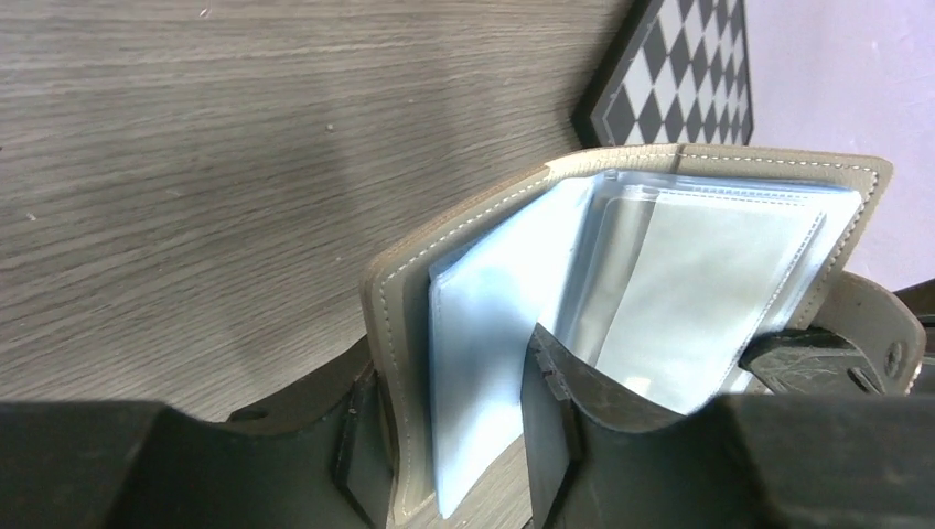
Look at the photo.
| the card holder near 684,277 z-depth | 14 centimeters |
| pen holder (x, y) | no pen holder visible |
